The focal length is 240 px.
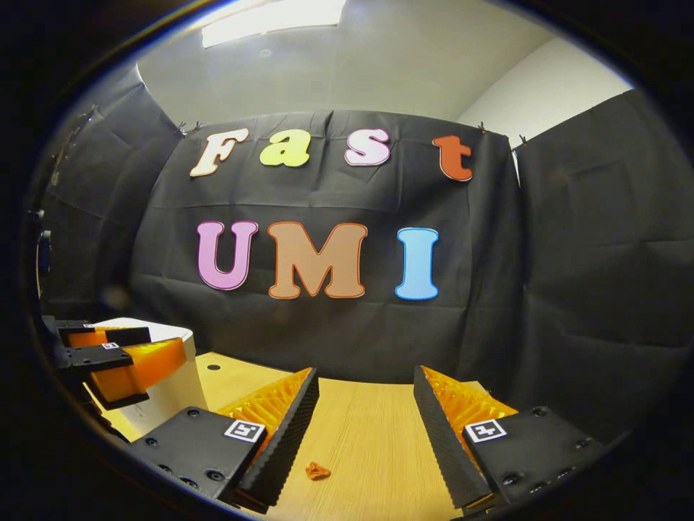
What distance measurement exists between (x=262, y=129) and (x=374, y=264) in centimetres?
108.0

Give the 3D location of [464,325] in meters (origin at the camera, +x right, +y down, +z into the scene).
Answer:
(0.463, 0.281, 0.825)

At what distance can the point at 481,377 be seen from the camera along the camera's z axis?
30.34 inches

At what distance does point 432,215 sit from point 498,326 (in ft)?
1.963

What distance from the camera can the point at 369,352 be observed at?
835 millimetres

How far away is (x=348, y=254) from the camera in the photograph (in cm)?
90.7

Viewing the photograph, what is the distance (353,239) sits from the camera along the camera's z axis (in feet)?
3.018

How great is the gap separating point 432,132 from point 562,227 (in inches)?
32.79

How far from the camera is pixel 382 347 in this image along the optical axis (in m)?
0.835

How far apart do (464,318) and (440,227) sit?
1.403 ft

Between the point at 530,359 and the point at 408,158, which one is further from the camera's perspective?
the point at 408,158

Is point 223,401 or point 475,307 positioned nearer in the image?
point 223,401

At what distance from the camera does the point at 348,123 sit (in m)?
1.095

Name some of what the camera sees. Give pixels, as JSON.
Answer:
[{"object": "booth wall", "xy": [593, 253]}, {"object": "crumpled paper", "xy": [317, 471]}]

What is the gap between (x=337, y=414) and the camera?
21.76 inches

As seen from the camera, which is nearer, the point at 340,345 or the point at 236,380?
the point at 236,380

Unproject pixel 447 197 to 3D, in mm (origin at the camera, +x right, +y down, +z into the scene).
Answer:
(434, -327, 955)

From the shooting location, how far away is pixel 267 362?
848 mm
